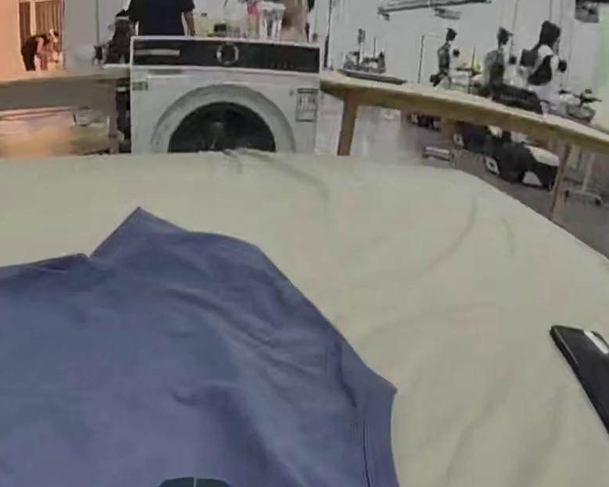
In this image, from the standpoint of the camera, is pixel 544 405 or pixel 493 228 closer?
pixel 544 405

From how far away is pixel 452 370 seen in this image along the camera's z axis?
0.374 metres

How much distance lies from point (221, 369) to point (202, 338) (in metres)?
0.040

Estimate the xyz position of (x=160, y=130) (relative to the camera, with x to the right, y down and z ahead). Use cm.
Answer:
(-43.2, -36.0, 131.5)

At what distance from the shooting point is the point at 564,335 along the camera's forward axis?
0.450 meters

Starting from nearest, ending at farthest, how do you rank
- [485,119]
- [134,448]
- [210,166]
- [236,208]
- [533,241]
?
[134,448] → [236,208] → [533,241] → [210,166] → [485,119]

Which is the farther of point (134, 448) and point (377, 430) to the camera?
point (377, 430)

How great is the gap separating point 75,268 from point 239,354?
18.3 centimetres

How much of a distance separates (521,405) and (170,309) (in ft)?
1.032

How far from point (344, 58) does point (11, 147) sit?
7.182 m

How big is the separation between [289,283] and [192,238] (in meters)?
0.107

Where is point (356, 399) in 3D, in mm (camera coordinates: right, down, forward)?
(40, 110, 309)

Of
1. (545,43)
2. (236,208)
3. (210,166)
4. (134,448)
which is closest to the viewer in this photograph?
(134,448)

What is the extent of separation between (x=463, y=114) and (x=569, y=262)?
919 mm

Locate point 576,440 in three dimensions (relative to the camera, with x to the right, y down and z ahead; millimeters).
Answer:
(235, 151, 311)

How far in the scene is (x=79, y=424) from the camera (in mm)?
245

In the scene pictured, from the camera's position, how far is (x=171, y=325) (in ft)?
1.150

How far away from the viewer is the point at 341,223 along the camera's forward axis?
0.642 meters

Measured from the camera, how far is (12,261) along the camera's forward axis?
0.426 meters

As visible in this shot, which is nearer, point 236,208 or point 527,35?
point 236,208

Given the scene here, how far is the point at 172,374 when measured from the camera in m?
0.303

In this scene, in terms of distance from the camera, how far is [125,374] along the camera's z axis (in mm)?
295

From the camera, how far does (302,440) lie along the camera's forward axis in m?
0.268
